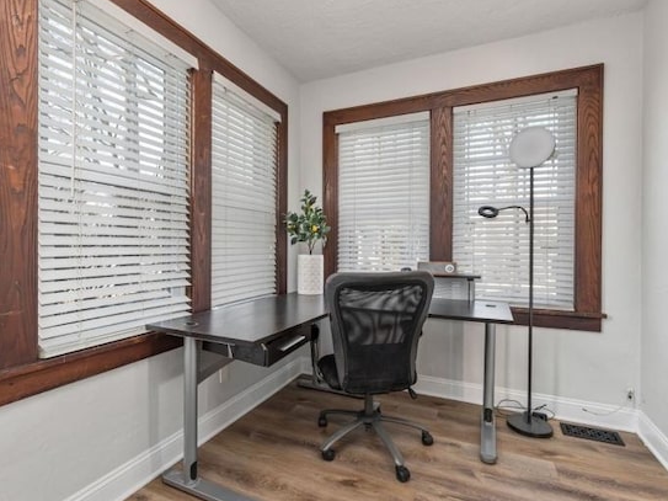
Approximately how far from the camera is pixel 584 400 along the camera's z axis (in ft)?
8.27

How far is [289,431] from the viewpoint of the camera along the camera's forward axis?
2.26 metres

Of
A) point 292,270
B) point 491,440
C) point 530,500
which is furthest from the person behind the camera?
point 292,270

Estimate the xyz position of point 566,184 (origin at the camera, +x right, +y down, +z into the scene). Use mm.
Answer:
(1596, -459, 2584)

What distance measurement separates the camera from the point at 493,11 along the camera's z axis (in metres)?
2.35

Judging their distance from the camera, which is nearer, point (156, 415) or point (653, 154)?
point (156, 415)

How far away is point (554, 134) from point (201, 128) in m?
2.40

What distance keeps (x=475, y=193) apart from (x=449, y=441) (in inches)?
68.0

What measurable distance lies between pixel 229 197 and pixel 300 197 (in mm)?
1013

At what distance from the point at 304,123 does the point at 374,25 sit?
1.09 meters

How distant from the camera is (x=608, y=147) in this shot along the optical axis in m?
2.47

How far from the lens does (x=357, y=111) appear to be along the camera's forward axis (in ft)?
10.3

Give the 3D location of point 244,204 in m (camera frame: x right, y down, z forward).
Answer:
(-0.66, -0.33, 2.58)

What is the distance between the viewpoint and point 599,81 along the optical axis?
8.13 ft

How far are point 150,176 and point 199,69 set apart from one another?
2.48 feet

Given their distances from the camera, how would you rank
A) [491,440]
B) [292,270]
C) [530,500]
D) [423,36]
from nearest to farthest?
[530,500]
[491,440]
[423,36]
[292,270]

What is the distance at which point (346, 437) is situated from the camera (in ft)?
7.25

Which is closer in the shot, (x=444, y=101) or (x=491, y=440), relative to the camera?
(x=491, y=440)

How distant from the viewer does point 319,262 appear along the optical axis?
2929mm

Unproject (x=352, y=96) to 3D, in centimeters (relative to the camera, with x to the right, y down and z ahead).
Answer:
(15, -134, 316)

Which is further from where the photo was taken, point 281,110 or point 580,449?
point 281,110

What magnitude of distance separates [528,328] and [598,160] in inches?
47.3

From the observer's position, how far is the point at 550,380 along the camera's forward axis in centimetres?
261
